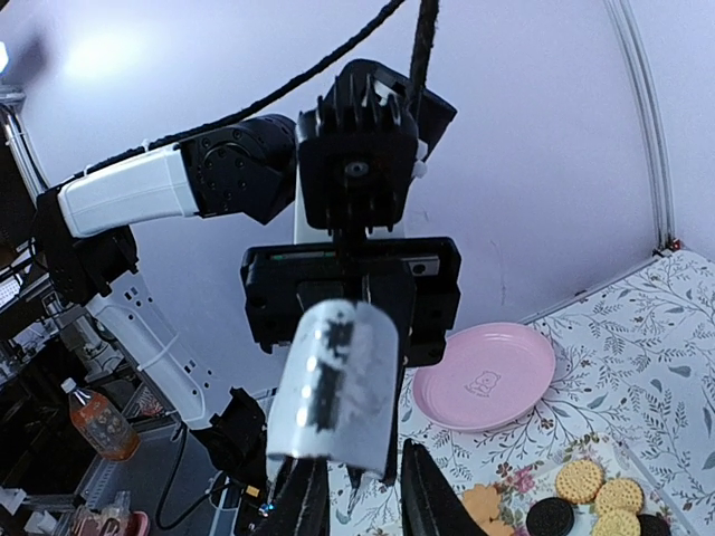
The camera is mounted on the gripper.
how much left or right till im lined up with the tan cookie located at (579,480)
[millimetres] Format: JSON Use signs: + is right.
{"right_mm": 213}
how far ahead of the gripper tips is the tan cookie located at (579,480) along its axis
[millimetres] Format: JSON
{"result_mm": 106}
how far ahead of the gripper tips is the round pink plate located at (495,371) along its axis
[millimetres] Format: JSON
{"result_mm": 316}
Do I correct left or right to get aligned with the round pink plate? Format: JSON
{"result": "right"}
